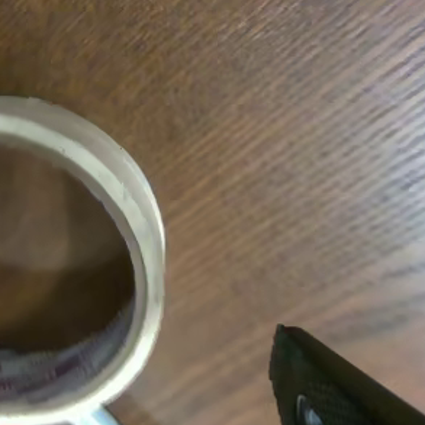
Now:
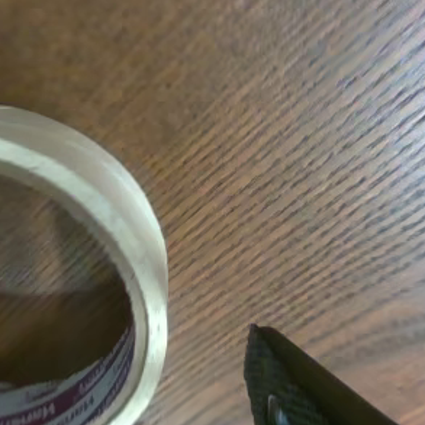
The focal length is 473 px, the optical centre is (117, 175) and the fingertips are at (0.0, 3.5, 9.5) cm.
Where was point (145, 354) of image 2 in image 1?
[140, 331]
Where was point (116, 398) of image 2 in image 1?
[108, 368]
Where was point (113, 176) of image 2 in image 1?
[127, 165]
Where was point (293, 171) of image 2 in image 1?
[278, 173]
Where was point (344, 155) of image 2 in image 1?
[322, 161]
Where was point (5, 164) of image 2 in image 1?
[37, 145]
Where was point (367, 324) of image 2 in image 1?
[336, 312]
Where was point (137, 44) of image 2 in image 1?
[152, 54]
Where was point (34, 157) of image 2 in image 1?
[63, 140]
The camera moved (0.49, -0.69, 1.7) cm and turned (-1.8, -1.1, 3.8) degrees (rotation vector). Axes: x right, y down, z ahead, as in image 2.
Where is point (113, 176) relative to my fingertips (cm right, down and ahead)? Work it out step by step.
Match in image 1: (127, 165)
Lens distortion: small
With the camera's turn undone = (127, 165) rotated by (1.8, 1.1, -3.8) degrees = (135, 149)
Disparity in y = 149 − 176 = -27 px
Pixels from centre = 149 − 175 = -26 px
Depth = (focal length × move down − pixels from centre × move ahead) ÷ disparity = (473 × (-0.69) − (-26) × 1.7) ÷ (-27) = (-326.37 − (-44.2)) ÷ (-27) = -282.17 ÷ (-27) = 10.5 cm
Right of the camera = (x − centre x) × depth ÷ focal length = (113 − 117) × 10.5 ÷ 473 = -0.1 cm
Down from the camera = (y − centre y) × depth ÷ focal length = (176 − 175) × 10.5 ÷ 473 = 0.0 cm
From the fingertips = (right, down, depth) − fingertips = (-0.1, 0.0, 10.5) − (0.0, 3.5, 9.5) = (-0.1, -3.5, 1.0) cm
Between the fingers? no
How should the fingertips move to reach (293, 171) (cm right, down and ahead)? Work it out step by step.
Match in image 1: (278, 173)
Lens distortion: small
With the camera's turn undone = (278, 173) rotated by (1.8, 1.1, -3.8) degrees = (287, 147)
Disparity in y = 147 − 171 = -24 px
Pixels from centre = 147 − 175 = -28 px
Depth = (focal length × move down − pixels from centre × move ahead) ÷ disparity = (473 × (-0.69) − (-28) × 1.7) ÷ (-24) = (-326.37 − (-47.6)) ÷ (-24) = -278.77 ÷ (-24) = 11.6 cm
Right of the camera = (x − centre x) × depth ÷ focal length = (293 − 117) × 11.6 ÷ 473 = 4.3 cm
Down from the camera = (y − centre y) × depth ÷ focal length = (171 − 175) × 11.6 ÷ 473 = -0.1 cm
From the fingertips = (right, down, depth) − fingertips = (4.3, -0.1, 11.6) − (0.0, 3.5, 9.5) = (4.3, -3.6, 2.1) cm
Between the fingers? no
